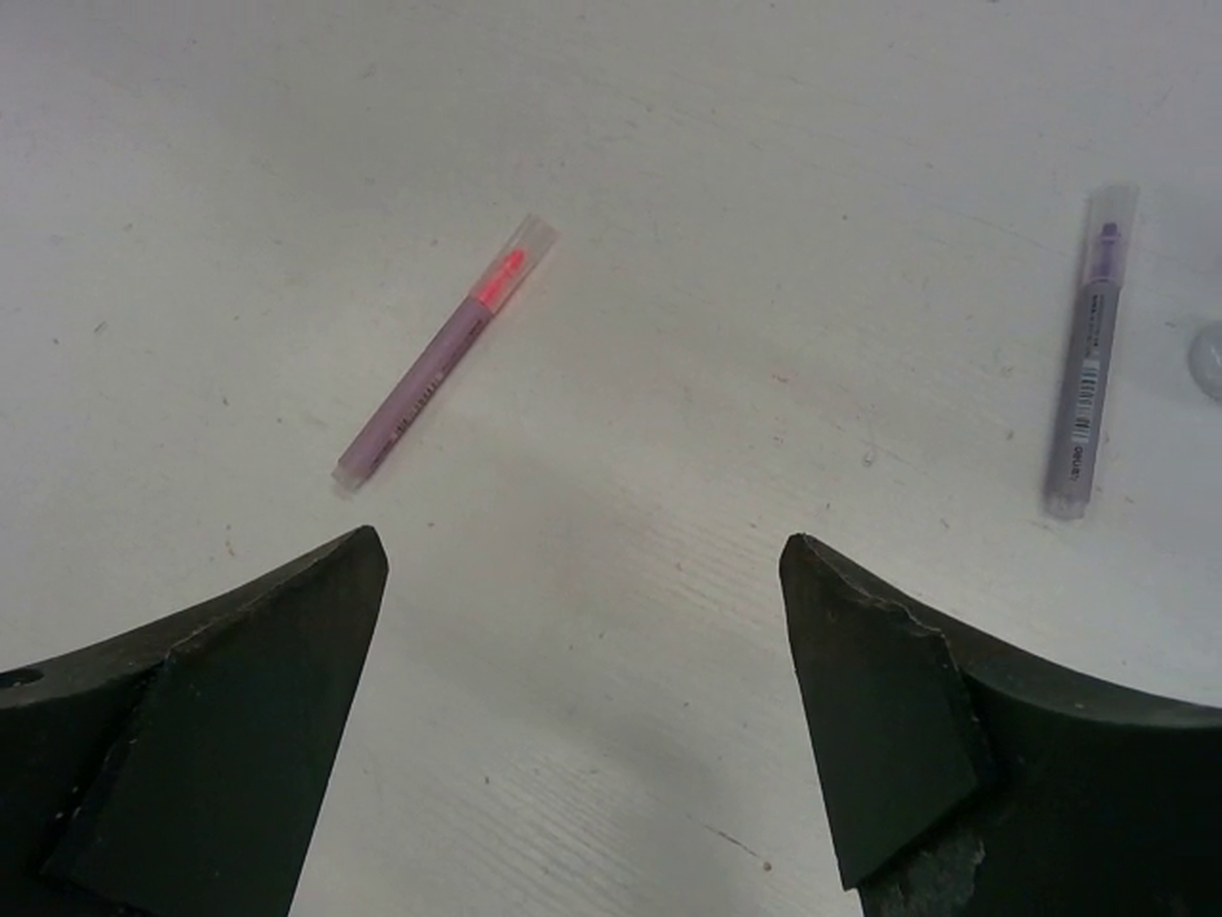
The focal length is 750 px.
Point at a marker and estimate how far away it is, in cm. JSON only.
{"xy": [531, 239], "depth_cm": 28.0}
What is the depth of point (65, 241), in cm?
30.8
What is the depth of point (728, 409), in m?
0.26
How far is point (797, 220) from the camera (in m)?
0.28
